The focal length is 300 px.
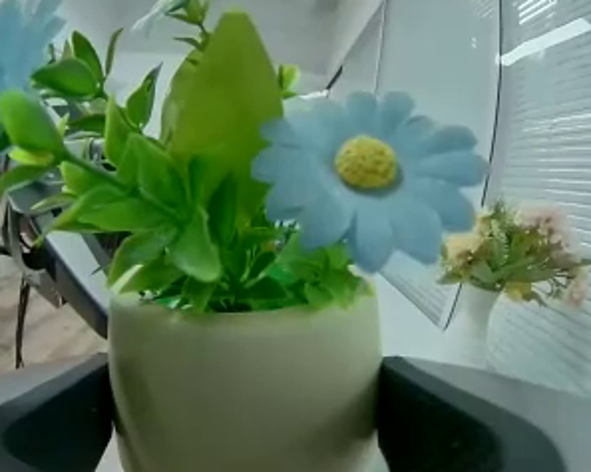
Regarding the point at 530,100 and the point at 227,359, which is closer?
the point at 227,359

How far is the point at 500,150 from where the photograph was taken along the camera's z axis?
643 millimetres

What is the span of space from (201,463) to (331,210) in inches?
3.34

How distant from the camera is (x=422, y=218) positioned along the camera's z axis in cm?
7.9

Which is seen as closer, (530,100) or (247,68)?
(247,68)

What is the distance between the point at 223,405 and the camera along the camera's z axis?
0.252 ft

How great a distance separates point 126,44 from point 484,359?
142.10 inches

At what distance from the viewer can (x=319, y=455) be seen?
8.7 cm

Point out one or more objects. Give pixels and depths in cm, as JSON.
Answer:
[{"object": "blue daisy", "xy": [369, 174], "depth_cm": 8.3}, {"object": "cream pot", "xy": [241, 401], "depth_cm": 7.7}]

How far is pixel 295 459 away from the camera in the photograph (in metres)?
0.084

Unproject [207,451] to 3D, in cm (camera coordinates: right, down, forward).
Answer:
(-2.4, 6.5, 7.9)

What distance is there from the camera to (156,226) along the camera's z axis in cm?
8.2

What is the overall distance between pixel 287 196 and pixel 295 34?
330.3cm

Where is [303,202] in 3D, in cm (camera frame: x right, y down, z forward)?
(0.2, -0.9, 8.1)

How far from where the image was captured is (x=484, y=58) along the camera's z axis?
0.684m

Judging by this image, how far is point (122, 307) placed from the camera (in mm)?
82

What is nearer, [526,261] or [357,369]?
[357,369]

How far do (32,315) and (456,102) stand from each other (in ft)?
7.183
